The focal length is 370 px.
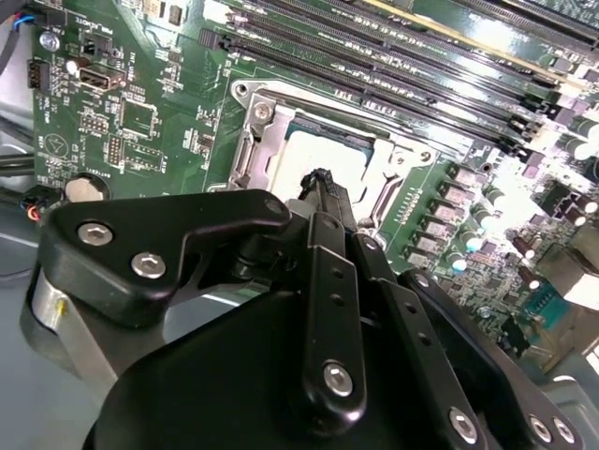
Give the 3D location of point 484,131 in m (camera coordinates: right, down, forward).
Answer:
(0.088, -0.043, 0.175)

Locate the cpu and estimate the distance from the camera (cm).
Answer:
(323, 156), 18.0 cm

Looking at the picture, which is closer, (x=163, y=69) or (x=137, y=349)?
(x=137, y=349)

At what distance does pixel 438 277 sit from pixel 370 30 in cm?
14.1

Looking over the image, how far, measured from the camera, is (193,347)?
66 mm

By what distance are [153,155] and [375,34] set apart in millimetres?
123

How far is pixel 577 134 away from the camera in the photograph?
0.577ft

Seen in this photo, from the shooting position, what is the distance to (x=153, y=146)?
0.625 feet

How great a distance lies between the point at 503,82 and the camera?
16.5cm

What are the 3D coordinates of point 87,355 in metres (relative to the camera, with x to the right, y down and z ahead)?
(-0.039, 0.025, 0.068)

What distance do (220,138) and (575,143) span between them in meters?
0.171

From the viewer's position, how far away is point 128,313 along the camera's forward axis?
2.69 inches

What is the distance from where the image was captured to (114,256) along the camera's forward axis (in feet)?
0.229

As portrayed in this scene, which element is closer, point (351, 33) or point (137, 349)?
point (137, 349)

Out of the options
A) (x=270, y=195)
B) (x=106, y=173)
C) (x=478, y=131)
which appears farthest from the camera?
(x=106, y=173)

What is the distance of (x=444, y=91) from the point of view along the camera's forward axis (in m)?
0.167

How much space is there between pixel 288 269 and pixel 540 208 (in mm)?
161

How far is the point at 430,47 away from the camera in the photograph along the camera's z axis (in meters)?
0.159
